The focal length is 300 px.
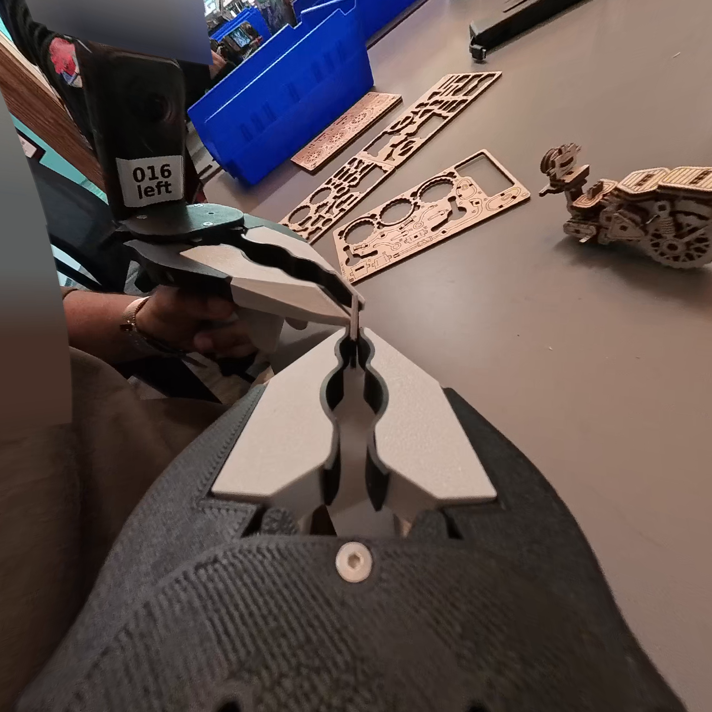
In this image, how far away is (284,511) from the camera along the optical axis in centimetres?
6.0

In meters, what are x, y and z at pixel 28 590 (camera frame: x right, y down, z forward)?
(-0.130, 0.093, 0.119)

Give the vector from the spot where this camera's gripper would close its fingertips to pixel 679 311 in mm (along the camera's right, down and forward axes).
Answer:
(168, -9, 3)

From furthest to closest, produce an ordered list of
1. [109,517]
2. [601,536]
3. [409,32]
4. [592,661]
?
[409,32]
[109,517]
[601,536]
[592,661]

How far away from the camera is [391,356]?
0.357 feet

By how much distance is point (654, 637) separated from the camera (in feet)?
0.356

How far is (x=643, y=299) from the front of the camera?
0.544ft

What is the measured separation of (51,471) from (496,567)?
0.209 m

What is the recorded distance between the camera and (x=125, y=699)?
0.122 ft

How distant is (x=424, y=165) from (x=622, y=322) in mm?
255

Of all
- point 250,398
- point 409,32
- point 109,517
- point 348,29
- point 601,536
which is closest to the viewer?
point 250,398

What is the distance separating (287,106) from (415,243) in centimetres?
36.9

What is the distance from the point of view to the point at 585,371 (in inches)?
6.31

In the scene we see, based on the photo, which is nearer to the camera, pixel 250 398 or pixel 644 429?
pixel 250 398

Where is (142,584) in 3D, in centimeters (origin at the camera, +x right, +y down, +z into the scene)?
(-3.6, 3.9, 5.0)

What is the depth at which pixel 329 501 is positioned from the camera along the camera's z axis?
7.9 centimetres

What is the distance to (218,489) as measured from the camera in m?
0.065

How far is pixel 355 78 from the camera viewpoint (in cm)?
47.3

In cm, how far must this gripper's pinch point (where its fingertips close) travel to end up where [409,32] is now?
72.1

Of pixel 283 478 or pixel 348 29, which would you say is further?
pixel 348 29

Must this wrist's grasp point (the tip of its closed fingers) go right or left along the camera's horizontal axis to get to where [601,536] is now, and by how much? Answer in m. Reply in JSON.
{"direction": "right", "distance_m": 0.104}

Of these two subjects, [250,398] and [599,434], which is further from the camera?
[599,434]

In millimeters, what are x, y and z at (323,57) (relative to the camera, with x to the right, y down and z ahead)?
(-47, -436, 436)

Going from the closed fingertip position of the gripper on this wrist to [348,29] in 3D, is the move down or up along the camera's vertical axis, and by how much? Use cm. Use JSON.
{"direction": "up", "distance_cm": 45.5}

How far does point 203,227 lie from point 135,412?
13.9 cm

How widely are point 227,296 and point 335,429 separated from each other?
0.372 feet

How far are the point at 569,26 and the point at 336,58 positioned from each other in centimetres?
29.8
